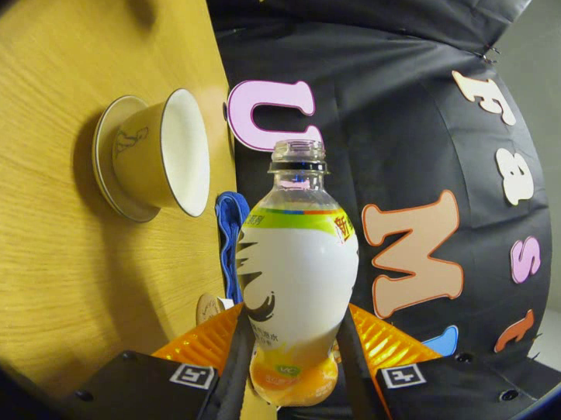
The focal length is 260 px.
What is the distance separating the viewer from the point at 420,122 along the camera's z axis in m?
0.699

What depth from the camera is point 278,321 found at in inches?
3.97

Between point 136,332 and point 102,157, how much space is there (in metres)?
0.117

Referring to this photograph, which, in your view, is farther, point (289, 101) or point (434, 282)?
point (289, 101)

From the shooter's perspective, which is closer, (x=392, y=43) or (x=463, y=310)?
(x=463, y=310)

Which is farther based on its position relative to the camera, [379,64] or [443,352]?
[379,64]

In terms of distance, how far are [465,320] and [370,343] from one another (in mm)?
831

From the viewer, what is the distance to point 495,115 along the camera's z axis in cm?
71.8

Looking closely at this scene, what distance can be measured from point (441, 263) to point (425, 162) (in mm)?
362

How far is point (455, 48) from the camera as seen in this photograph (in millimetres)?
765

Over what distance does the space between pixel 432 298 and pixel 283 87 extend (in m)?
0.896

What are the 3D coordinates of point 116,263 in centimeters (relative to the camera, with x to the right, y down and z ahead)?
(-9.8, 3.8, 12.1)

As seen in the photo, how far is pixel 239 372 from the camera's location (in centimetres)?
7.9

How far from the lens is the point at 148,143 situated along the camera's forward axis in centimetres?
9.8

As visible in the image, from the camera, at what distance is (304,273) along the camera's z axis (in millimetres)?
94

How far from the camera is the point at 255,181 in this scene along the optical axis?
0.708 metres

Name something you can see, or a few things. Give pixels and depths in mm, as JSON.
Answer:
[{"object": "bottle", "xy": [297, 276], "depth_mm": 95}, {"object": "teacup", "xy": [161, 153], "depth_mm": 99}]

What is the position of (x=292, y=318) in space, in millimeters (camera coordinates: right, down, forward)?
(4, 54, 99)
